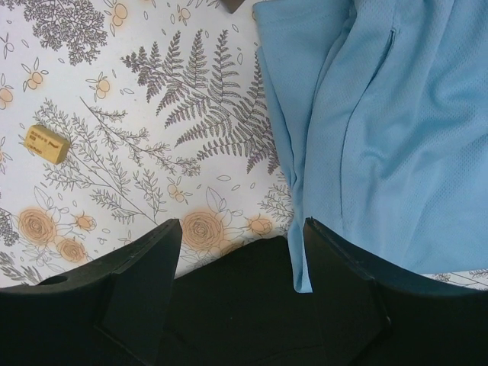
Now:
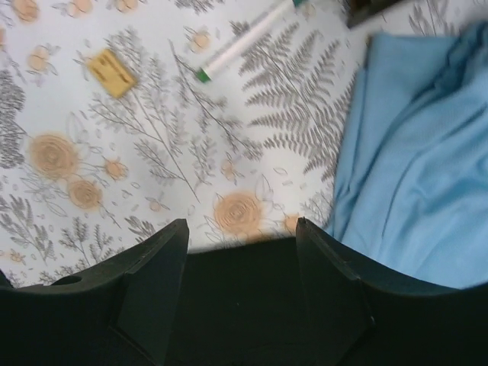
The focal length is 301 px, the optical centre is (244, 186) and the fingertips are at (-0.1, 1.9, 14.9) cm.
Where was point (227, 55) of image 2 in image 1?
[130, 89]
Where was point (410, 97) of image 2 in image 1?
[322, 54]
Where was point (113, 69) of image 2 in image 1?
[43, 140]
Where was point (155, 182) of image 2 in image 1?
[120, 223]
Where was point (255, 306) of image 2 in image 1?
[249, 316]
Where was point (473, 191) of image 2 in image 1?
[431, 133]
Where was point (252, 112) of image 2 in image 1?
[174, 132]
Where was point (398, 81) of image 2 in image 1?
[299, 42]
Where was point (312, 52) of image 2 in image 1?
[204, 52]
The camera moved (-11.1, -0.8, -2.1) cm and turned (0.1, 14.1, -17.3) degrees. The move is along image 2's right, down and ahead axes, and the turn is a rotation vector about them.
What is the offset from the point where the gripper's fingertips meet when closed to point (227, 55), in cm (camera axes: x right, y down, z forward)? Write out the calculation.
In image 1: (130, 89)
Lens distortion: small
Corrected for the turn = (130, 89) rotated by (-0.1, -14.1, 17.3) degrees = (77, 33)
Disparity in x = 77 − 227 = -150 px
Pixels from centre = 77 − 244 = -167 px
Depth = (focal length × move right − pixels from centre × move ahead) / disparity = (301 × (-11.1) − (-167) × (-2.1)) / (-150) = (-3341.1 − 350.7) / (-150) = -3691.8 / (-150) = 24.6 cm
Right of the camera = (x − centre x) × depth / focal length = (227 − 244) × 24.6 / 301 = -1.4 cm
Down from the camera = (y − centre y) × depth / focal length = (55 − 186) × 24.6 / 301 = -10.7 cm
Offset = (right, down, depth) − fingertips = (-1.4, -10.7, 24.6) − (-0.1, 1.9, 14.9) = (-1.3, -12.6, 9.7) cm
Between the fingers? no
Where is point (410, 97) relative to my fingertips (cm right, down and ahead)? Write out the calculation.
In image 1: (322, 54)
Lens distortion: small
Corrected for the turn = (322, 54) rotated by (-0.1, -14.1, 17.3) degrees = (281, 78)
Disparity in x = 281 − 410 = -129 px
Pixels from centre = 281 − 244 = 37 px
Depth = (focal length × move right − pixels from centre × move ahead) / disparity = (301 × (-11.1) − 37 × (-2.1)) / (-129) = (-3341.1 − (-77.7)) / (-129) = -3263.4 / (-129) = 25.3 cm
Right of the camera ≈ 14.2 cm
Down from the camera ≈ -7.5 cm
Offset = (right, down, depth) − fingertips = (14.2, -7.5, 25.3) − (-0.1, 1.9, 14.9) = (14.3, -9.4, 10.4) cm
Between the fingers? no
